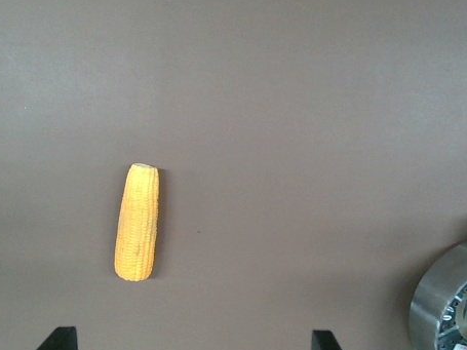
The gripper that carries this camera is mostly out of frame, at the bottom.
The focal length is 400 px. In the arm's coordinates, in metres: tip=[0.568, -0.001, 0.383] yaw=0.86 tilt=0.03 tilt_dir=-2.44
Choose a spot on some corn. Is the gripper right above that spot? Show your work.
Corn: pixel (138, 216)
Going straight down, the gripper lands at: (222, 206)
Offset right in the picture ≈ -0.107 m
Offset up in the picture ≈ -0.005 m
Picture right, in the arm's axes = (cos(yaw), sin(yaw)) = (cos(0.86), sin(0.86)) = (0.652, 0.758)
Picture up, in the arm's axes = (-sin(yaw), cos(yaw)) = (-0.758, 0.652)
Move = offset right × picture right + offset up × picture up = -0.107 × (0.652, 0.758) + (-0.005) × (-0.758, 0.652) = (-0.066, -0.084) m
New position = tip + move = (0.568, -0.001) + (-0.066, -0.084) = (0.502, -0.085) m
Length of the move = √((-0.066)² + (-0.084)²) = 0.107 m
Lined up (within 0.02 m)? 0.107 ≥ 0.02, so no
